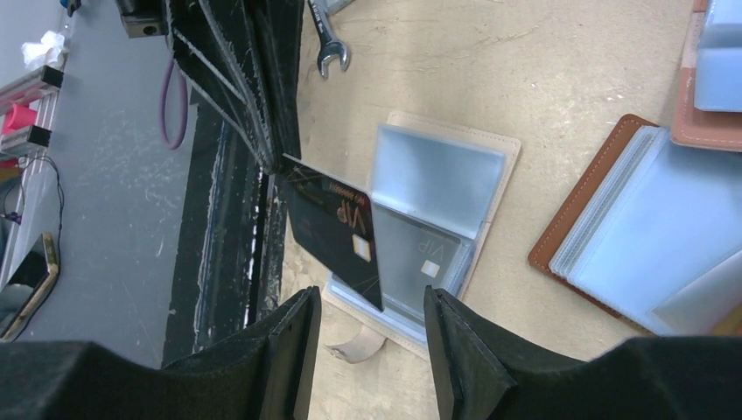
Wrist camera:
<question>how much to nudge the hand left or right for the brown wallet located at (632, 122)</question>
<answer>Right: 5.9in</answer>
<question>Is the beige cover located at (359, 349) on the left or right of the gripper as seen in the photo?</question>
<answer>Left</answer>
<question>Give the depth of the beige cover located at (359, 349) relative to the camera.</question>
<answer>10.8in</answer>
